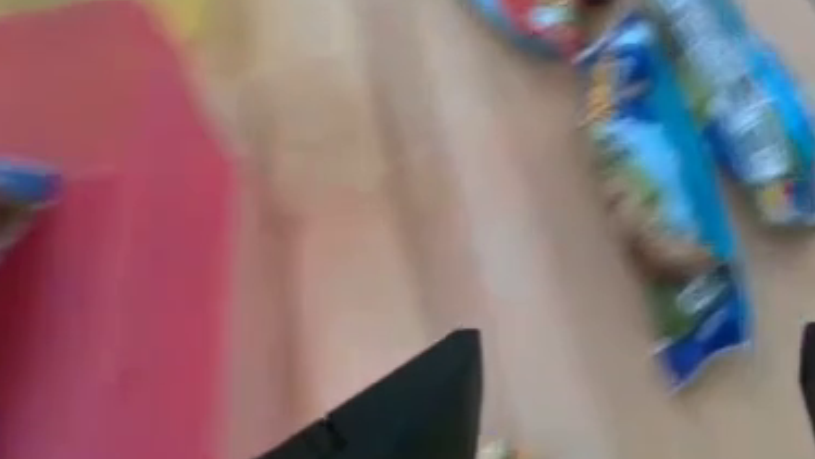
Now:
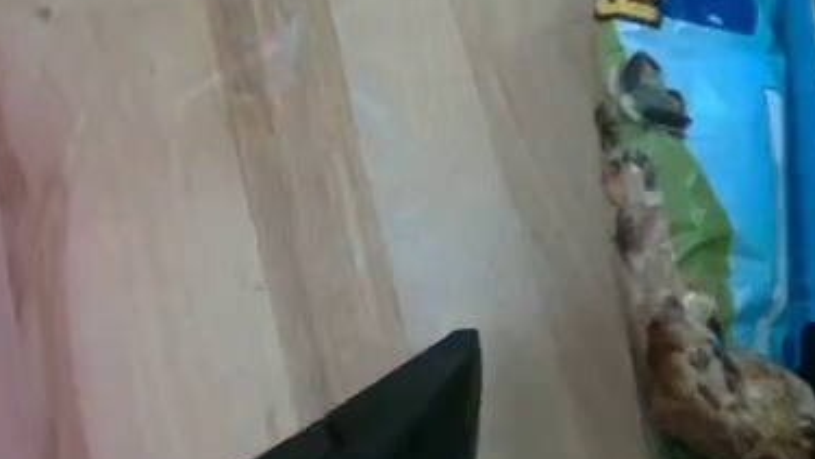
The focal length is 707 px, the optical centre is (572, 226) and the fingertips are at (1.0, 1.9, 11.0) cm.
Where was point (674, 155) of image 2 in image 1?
[631, 168]
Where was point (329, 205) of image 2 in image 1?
[447, 223]
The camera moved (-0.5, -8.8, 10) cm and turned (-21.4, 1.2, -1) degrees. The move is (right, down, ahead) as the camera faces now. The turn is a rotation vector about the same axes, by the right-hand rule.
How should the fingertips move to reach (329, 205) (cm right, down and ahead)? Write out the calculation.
Match in image 1: (447, 223)
Lens distortion: small
Corrected for the turn = (447, 223) rotated by (21.4, -1.2, 1) degrees = (424, -58)
Shift in y = -58 - 205 = -263 px
Pixels from centre = -58 - 226 = -284 px
Depth = (focal length * move down - pixels from centre * move ahead) / shift = (707 * (-8.8) - (-284) * 10) / (-263) = (-6221.6 - (-2840)) / (-263) = -3381.6 / (-263) = 12.9 cm
Right of the camera = (x - centre x) * depth / focal length = (329 - 572) * 12.9 / 707 = -4.4 cm
Down from the camera = (y - centre y) * depth / focal length = (205 - 226) * 12.9 / 707 = -0.4 cm
Offset = (right, down, depth) - fingertips = (-4.4, -0.4, 12.9) - (1.0, 1.9, 11.0) = (-5.4, -2.3, 1.9) cm
Between the fingers? no
